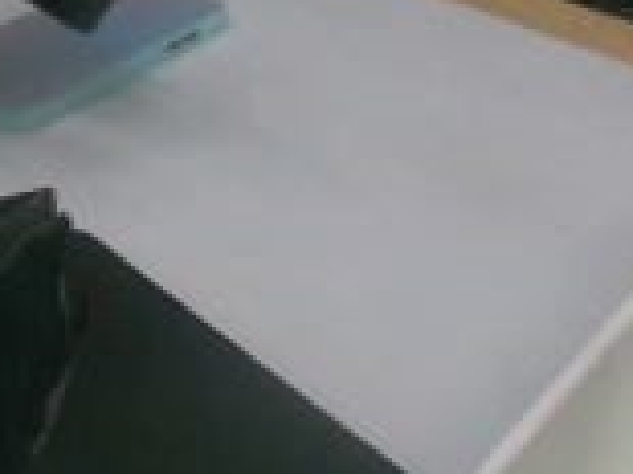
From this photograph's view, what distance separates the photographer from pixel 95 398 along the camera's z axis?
0.246m

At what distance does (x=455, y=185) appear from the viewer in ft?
1.152

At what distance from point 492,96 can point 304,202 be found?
124 mm

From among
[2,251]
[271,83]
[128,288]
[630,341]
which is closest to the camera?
[2,251]

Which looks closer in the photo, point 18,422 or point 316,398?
point 18,422

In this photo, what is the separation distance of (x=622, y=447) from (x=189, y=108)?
0.257 m

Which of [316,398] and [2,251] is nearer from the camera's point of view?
[2,251]

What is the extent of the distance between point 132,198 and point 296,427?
134mm

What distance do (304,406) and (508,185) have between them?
14.8 cm

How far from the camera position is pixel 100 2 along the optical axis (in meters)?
0.331

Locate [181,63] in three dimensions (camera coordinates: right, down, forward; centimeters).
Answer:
(-6.5, -8.4, 42.7)

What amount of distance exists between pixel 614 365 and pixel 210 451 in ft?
0.383

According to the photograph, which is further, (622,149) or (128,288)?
(622,149)

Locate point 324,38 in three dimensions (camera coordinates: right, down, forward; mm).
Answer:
(5, -102, 454)

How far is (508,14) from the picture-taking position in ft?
1.718

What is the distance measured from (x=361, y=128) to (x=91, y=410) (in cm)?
18.7

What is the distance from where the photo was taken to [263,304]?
0.293 metres

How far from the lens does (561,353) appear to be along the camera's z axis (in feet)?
0.914

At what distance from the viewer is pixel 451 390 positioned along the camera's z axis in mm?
265

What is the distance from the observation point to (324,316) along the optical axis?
0.949 feet

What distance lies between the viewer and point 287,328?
28.4 cm

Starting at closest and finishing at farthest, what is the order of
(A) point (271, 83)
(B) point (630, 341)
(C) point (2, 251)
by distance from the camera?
1. (C) point (2, 251)
2. (B) point (630, 341)
3. (A) point (271, 83)

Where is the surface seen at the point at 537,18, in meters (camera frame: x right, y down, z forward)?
(0.133, -0.131, 0.523)
